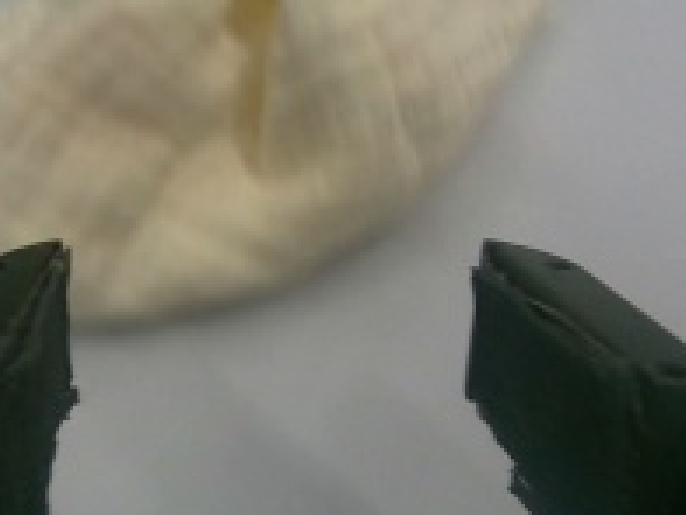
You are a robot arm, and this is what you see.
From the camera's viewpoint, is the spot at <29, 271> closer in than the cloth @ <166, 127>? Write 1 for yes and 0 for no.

1

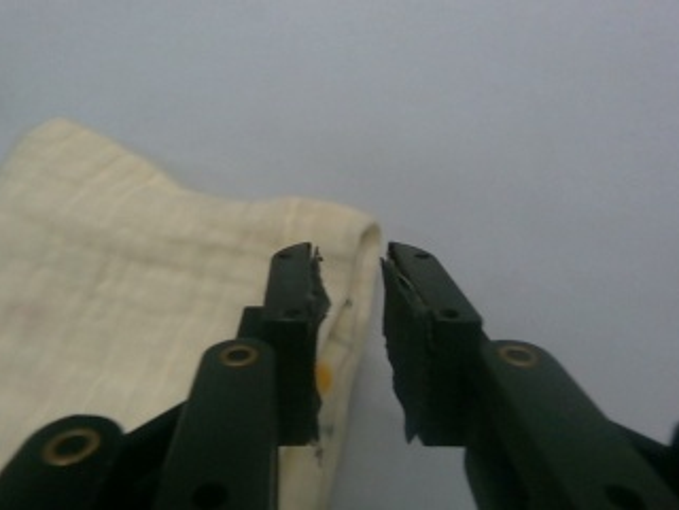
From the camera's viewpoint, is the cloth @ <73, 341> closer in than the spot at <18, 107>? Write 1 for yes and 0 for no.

1

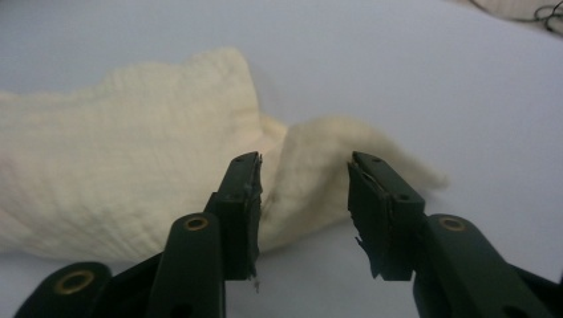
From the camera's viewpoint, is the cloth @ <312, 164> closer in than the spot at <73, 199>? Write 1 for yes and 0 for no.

1

